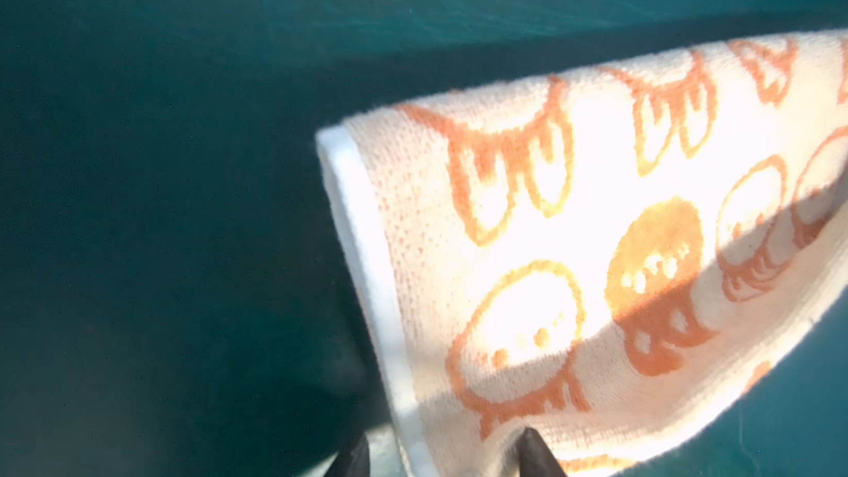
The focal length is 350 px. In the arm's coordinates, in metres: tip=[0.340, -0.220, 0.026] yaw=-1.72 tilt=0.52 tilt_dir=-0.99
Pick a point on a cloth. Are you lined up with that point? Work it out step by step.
Cloth: at (606, 230)
Where the gripper would land: (442, 427)
Error right in the picture ≈ 0.054 m
Error up in the picture ≈ 0.047 m
Picture right, in the arm's axes = (cos(yaw), sin(yaw)) = (cos(-1.72), sin(-1.72)) = (-0.149, -0.989)
Picture up, in the arm's axes = (-sin(yaw), cos(yaw)) = (0.989, -0.149)
Move = error right × picture right + error up × picture up = 0.054 × (-0.149, -0.989) + 0.047 × (0.989, -0.149) = (0.038, -0.060) m
Target = tip + move = (0.340, -0.220) + (0.038, -0.060) = (0.378, -0.280) m
Length of the move = √(0.038² + (-0.060)²) = 0.071 m
Lined up (within 0.02 m)? 0.071 ≥ 0.02, so no
